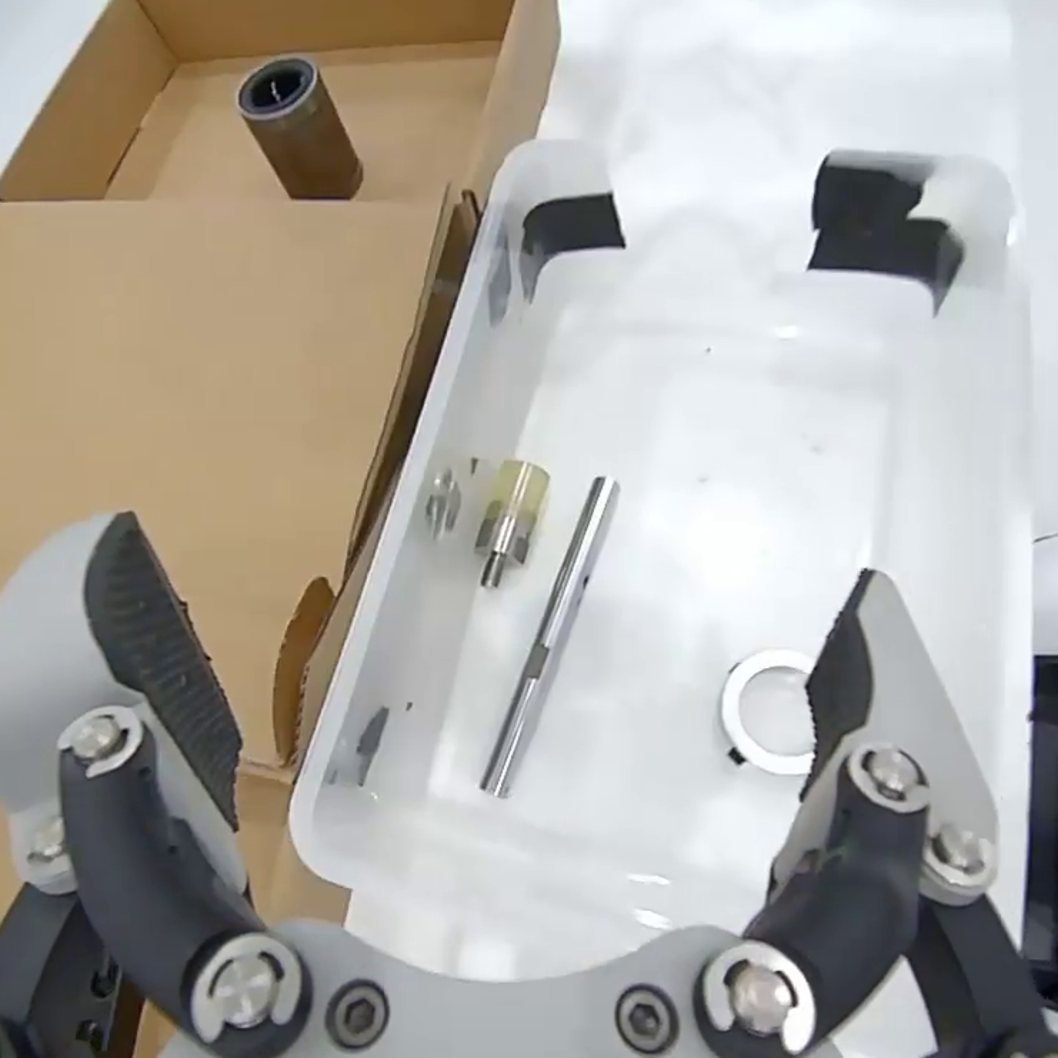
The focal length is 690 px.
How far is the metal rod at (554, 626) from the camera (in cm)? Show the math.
Actual span ≈ 15.3 cm
Edge pixels: (493, 796), (608, 479)
Span in the image = sqrt((608 - 493)^2 + (796 - 479)^2) = 337 px
Distance from the camera = focal length * actual span / span in the image = 690 * 15.3 / 337 = 31.3 cm
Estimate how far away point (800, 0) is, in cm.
42.7
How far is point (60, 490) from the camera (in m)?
0.334
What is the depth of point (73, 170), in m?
0.460
